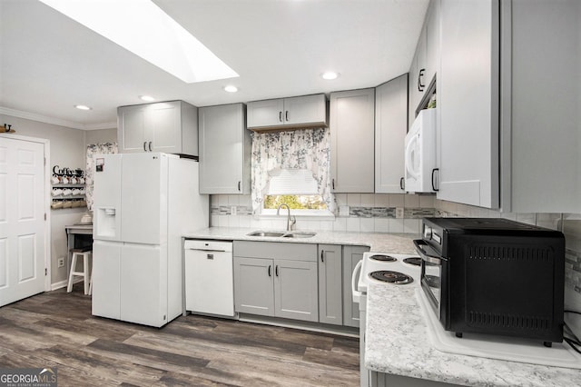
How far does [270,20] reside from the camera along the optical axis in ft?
5.37

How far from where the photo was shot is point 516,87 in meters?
0.74

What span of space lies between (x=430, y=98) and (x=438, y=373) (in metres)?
1.52

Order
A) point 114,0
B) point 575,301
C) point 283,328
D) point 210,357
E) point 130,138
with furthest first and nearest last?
point 130,138
point 283,328
point 210,357
point 114,0
point 575,301

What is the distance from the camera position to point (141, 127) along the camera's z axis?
3223mm

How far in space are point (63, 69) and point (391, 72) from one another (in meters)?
2.63

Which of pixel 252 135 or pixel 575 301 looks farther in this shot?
pixel 252 135

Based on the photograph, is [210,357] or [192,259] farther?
[192,259]

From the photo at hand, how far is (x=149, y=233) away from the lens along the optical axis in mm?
2773

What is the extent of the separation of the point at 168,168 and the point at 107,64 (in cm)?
102

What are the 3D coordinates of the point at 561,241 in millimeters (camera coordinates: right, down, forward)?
(784, 138, 829)

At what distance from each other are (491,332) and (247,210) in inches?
112

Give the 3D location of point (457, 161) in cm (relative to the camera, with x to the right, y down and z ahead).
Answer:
(59, -11, 101)

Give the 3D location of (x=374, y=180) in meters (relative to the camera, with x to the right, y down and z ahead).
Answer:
(0.81, -0.13, 2.76)

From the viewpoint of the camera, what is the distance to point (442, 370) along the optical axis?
77 cm

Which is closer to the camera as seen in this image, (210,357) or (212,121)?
(210,357)

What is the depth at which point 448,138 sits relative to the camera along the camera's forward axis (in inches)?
44.5

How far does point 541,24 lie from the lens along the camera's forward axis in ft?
2.41

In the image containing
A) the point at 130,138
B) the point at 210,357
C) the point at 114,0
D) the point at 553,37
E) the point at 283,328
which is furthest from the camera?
the point at 130,138

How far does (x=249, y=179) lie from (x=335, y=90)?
1354 mm

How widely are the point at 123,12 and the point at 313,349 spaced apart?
2837 millimetres

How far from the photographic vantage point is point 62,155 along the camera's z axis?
13.0 ft

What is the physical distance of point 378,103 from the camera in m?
2.68
